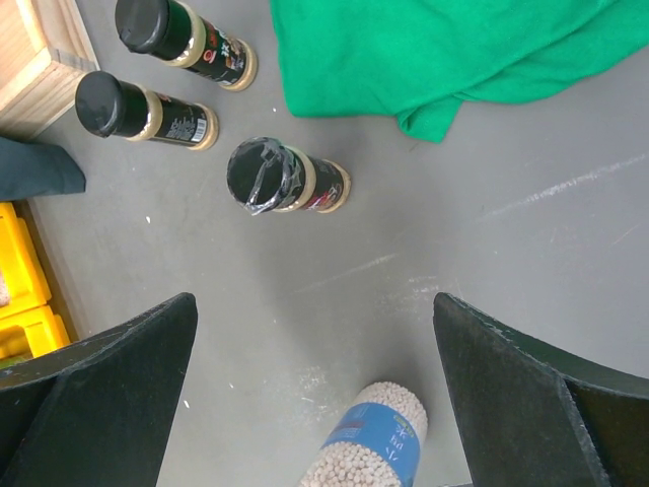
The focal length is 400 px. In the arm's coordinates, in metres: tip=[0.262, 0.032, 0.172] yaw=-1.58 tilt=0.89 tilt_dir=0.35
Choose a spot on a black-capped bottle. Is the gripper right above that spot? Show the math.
Black-capped bottle: pixel (114, 107)
Going straight down, the gripper lands at: (403, 263)
Gap right in the picture ≈ -0.163 m
Gap up in the picture ≈ 0.103 m
Picture right, in the arm's axes = (cos(yaw), sin(yaw)) = (cos(-1.58), sin(-1.58)) = (-0.009, -1.000)
Picture up, in the arm's axes = (-sin(yaw), cos(yaw)) = (1.000, -0.009)
Move = gap right · picture right + gap up · picture up = -0.163 · (-0.009, -1.000) + 0.103 · (1.000, -0.009) = (0.104, 0.162) m
New position = tip + move = (0.262, 0.032) + (0.104, 0.162) = (0.366, 0.194) m
Length of the move = √(0.104² + 0.162²) = 0.193 m
Lined up (within 0.02 m)? 0.193 ≥ 0.02, so no
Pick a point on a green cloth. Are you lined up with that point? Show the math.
Green cloth: pixel (409, 60)
Going straight down, the gripper lands at: (403, 263)
Gap right in the picture ≈ 0.006 m
Gap up in the picture ≈ 0.138 m
Picture right, in the arm's axes = (cos(yaw), sin(yaw)) = (cos(-1.58), sin(-1.58)) = (-0.009, -1.000)
Picture up, in the arm's axes = (-sin(yaw), cos(yaw)) = (1.000, -0.009)
Move = gap right · picture right + gap up · picture up = 0.006 · (-0.009, -1.000) + 0.138 · (1.000, -0.009) = (0.138, -0.007) m
New position = tip + move = (0.262, 0.032) + (0.138, -0.007) = (0.400, 0.025) m
Length of the move = √(0.138² + (-0.007)²) = 0.138 m
Lined up (within 0.02 m)? 0.138 ≥ 0.02, so no
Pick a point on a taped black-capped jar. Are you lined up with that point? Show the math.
Taped black-capped jar: pixel (274, 177)
Going straight down, the gripper lands at: (403, 263)
Gap right in the picture ≈ -0.047 m
Gap up in the picture ≈ 0.054 m
Picture right, in the arm's axes = (cos(yaw), sin(yaw)) = (cos(-1.58), sin(-1.58)) = (-0.009, -1.000)
Picture up, in the arm's axes = (-sin(yaw), cos(yaw)) = (1.000, -0.009)
Move = gap right · picture right + gap up · picture up = -0.047 · (-0.009, -1.000) + 0.054 · (1.000, -0.009) = (0.054, 0.047) m
New position = tip + move = (0.262, 0.032) + (0.054, 0.047) = (0.316, 0.079) m
Length of the move = √(0.054² + 0.047²) = 0.072 m
Lined up (within 0.02 m)? 0.072 ≥ 0.02, so no
